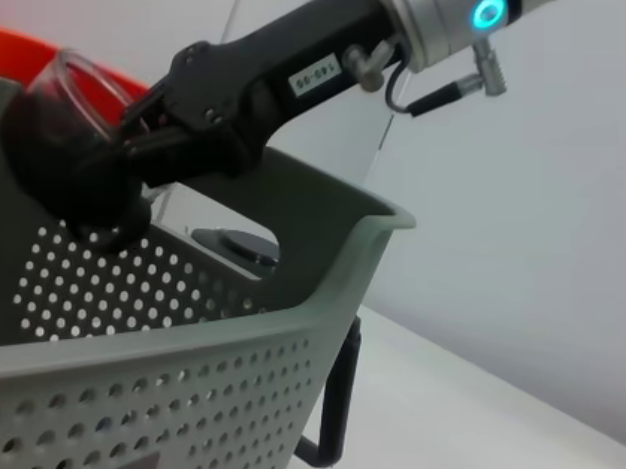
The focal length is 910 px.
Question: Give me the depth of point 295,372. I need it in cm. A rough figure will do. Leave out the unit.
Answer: 35

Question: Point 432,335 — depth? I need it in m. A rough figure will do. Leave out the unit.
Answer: 1.04

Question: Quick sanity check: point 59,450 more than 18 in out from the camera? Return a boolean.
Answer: false

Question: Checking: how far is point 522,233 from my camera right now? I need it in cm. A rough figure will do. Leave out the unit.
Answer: 98

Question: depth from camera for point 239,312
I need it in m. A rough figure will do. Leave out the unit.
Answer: 0.45

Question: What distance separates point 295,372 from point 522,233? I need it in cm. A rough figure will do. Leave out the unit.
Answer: 68

